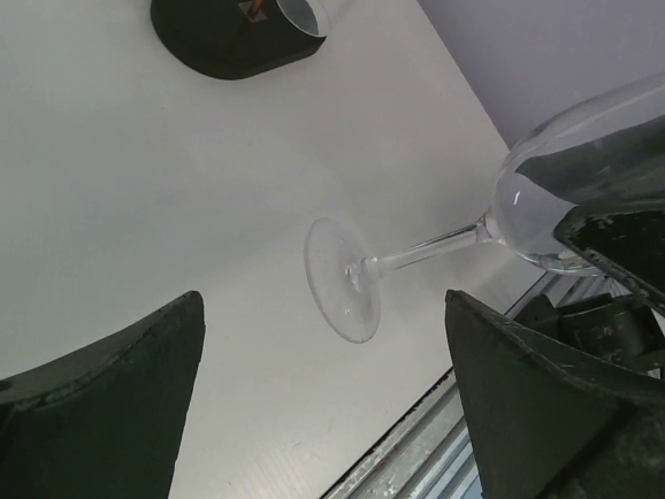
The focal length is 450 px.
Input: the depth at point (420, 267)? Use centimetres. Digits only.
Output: 49.4
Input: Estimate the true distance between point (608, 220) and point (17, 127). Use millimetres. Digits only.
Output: 370
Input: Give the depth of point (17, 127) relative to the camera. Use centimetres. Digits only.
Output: 31.8
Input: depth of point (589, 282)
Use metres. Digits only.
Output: 0.692
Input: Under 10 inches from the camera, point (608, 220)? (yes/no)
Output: yes
